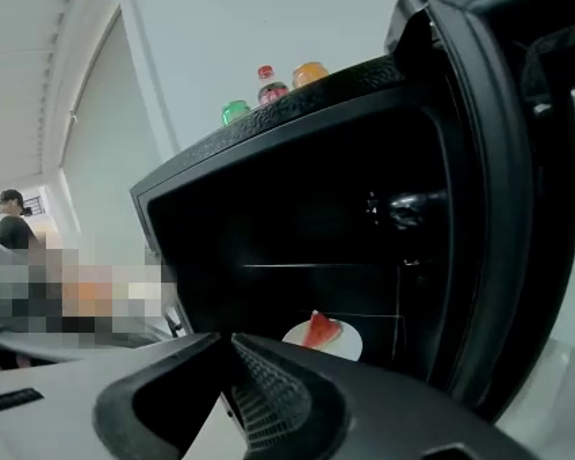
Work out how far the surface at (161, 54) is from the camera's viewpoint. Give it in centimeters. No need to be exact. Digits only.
55
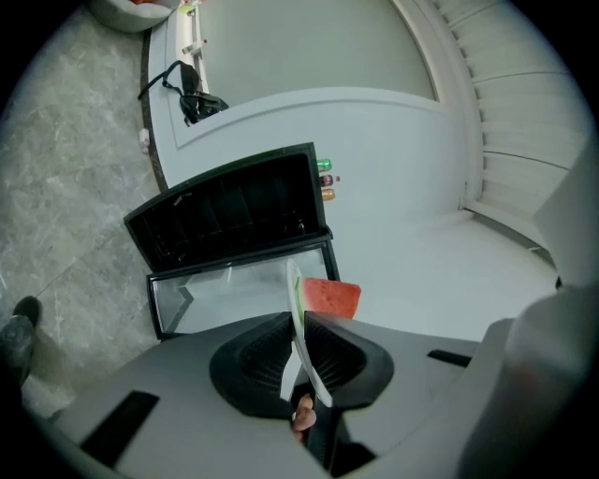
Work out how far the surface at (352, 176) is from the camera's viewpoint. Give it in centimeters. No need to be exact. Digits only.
81
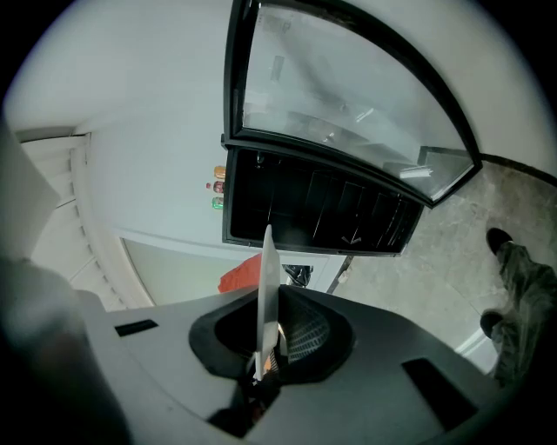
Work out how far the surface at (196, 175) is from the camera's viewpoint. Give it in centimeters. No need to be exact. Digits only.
57
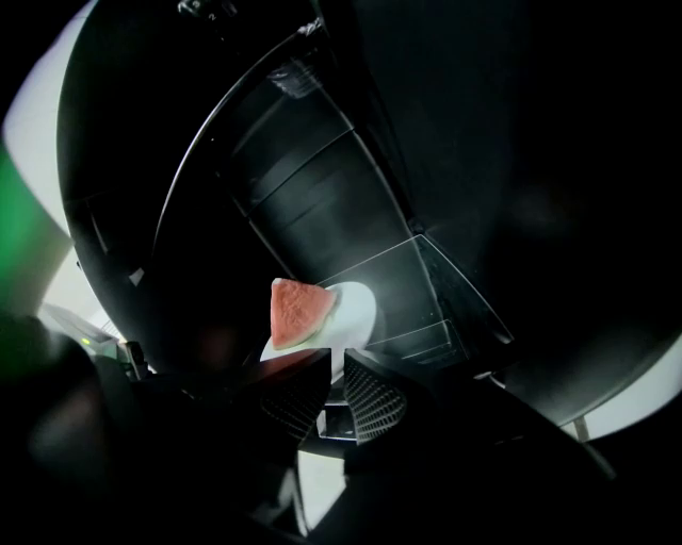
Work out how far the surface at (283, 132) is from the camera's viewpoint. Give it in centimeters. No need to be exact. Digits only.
23
